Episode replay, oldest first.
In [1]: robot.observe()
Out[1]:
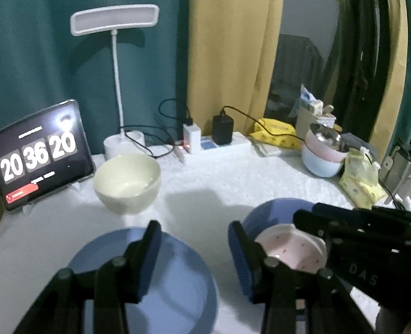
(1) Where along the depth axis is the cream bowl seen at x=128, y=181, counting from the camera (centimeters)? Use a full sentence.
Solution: The camera is separated from the cream bowl seen at x=128, y=181 by 36.3 centimetres.
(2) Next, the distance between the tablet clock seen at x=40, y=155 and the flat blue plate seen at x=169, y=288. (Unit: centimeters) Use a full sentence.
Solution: In the real scene, the tablet clock seen at x=40, y=155 and the flat blue plate seen at x=169, y=288 are separated by 37.0 centimetres, point to point.
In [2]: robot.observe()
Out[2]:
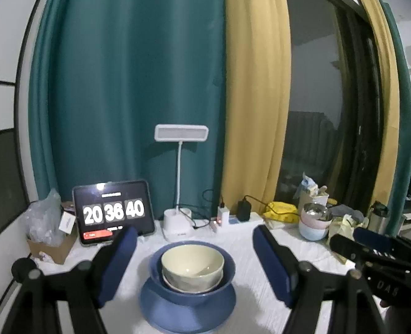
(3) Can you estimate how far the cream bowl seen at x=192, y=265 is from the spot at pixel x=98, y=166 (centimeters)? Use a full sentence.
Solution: The real-world distance between the spot at pixel x=98, y=166 and the cream bowl seen at x=192, y=265 is approximately 44.8 centimetres.
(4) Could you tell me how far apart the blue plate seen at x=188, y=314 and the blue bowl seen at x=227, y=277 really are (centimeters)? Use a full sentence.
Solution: The Euclidean distance from the blue plate seen at x=188, y=314 to the blue bowl seen at x=227, y=277 measures 11.4 centimetres.
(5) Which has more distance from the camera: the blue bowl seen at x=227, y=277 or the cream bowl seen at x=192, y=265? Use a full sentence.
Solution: Between the cream bowl seen at x=192, y=265 and the blue bowl seen at x=227, y=277, the more distant from the lens is the cream bowl.
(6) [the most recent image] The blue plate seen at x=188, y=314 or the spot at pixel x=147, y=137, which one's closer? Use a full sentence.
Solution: Checking the spot at pixel x=147, y=137 against the blue plate seen at x=188, y=314, the one with less depth is the blue plate seen at x=188, y=314.
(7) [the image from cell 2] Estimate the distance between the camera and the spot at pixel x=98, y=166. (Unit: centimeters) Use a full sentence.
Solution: The camera depth at the spot at pixel x=98, y=166 is 56.8 centimetres.
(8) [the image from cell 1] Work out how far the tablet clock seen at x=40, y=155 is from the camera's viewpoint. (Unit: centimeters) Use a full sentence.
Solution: The tablet clock seen at x=40, y=155 lies at roughly 28.9 centimetres from the camera.
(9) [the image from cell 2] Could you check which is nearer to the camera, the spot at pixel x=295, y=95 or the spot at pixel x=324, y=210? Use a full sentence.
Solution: Between the spot at pixel x=324, y=210 and the spot at pixel x=295, y=95, the nearer to the camera turns out to be the spot at pixel x=324, y=210.
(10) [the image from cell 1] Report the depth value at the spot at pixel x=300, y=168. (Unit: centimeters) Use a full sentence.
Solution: The picture puts the spot at pixel x=300, y=168 at a depth of 45.9 centimetres.
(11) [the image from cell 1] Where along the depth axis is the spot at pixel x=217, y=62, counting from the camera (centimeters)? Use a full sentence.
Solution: From the lens, the spot at pixel x=217, y=62 is about 38.2 centimetres away.
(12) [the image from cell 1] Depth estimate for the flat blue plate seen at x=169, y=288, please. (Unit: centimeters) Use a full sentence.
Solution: Relative to the camera, the flat blue plate seen at x=169, y=288 sits at a depth of 20.5 centimetres.
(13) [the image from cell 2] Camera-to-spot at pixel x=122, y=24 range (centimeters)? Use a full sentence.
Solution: The spot at pixel x=122, y=24 is at a depth of 46.6 centimetres.
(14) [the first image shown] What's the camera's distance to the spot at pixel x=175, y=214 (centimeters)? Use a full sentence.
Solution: Looking through the camera, the spot at pixel x=175, y=214 is about 32.7 centimetres away.
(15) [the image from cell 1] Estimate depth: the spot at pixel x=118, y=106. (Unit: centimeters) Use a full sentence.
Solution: From where the picture was taken, the spot at pixel x=118, y=106 is about 35.6 centimetres away.
